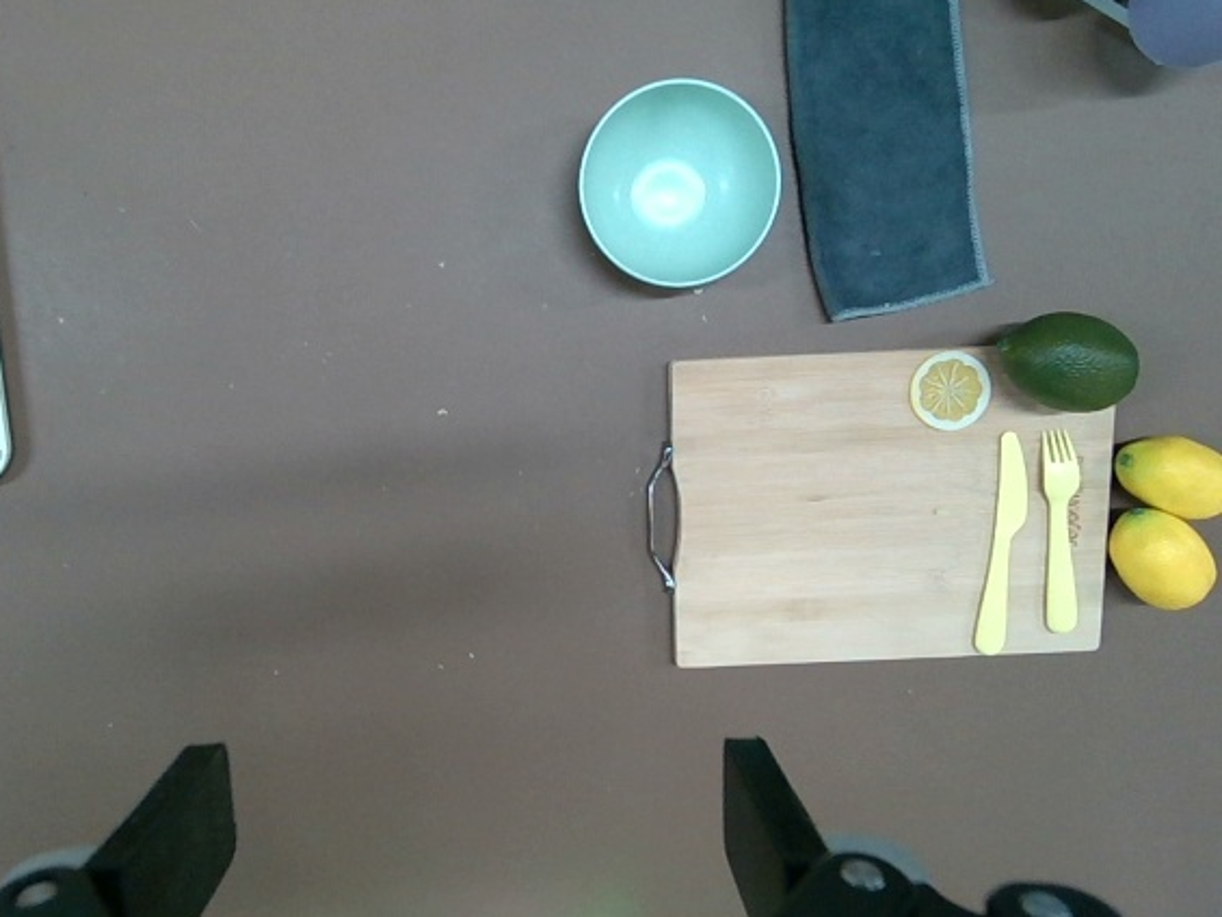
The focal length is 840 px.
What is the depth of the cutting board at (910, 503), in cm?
63.5
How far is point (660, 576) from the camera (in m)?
0.64
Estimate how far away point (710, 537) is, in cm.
63.4
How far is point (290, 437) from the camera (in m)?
0.63
